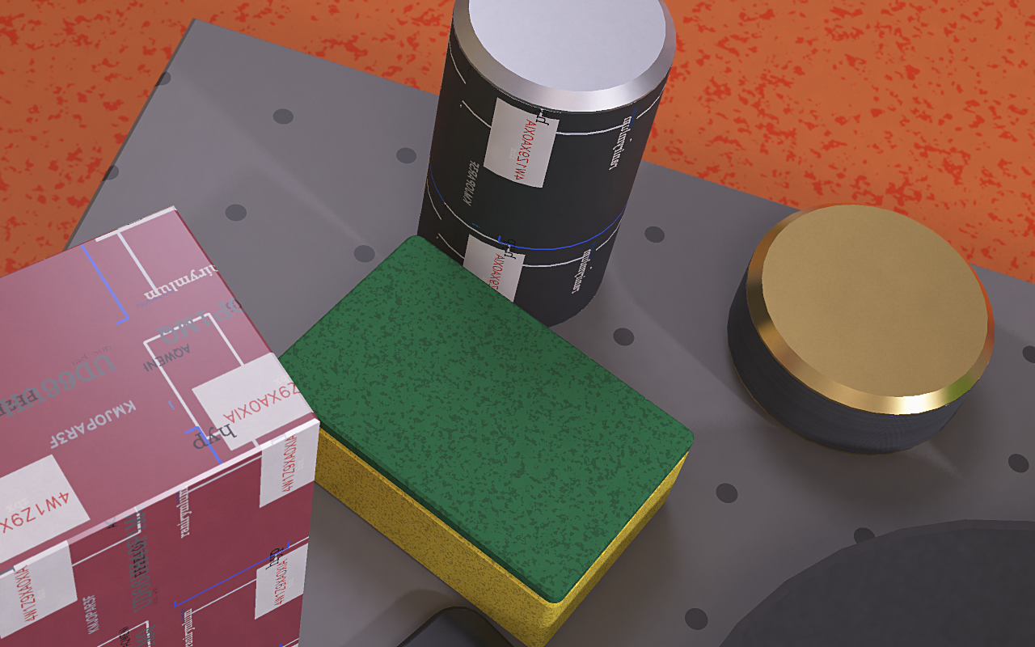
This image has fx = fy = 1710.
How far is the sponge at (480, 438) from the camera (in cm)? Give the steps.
Actual size ≈ 11.6 cm
Edge pixels: (323, 316), (623, 549)
Size in the image = √((623 − 323)² + (549 − 316)²) = 380 px
Distance = focal length × actual size ÷ size in the image = 1710 × 11.6 ÷ 380 = 52.2 cm
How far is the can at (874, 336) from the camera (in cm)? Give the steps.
Actual size ≈ 8.3 cm
Edge pixels: (744, 272), (974, 386)
Size in the image = √((974 − 744)² + (386 − 272)²) = 257 px
Distance = focal length × actual size ÷ size in the image = 1710 × 8.3 ÷ 257 = 55.2 cm
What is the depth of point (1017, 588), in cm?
52.1
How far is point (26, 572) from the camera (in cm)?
34.3
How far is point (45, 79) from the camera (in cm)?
138.5
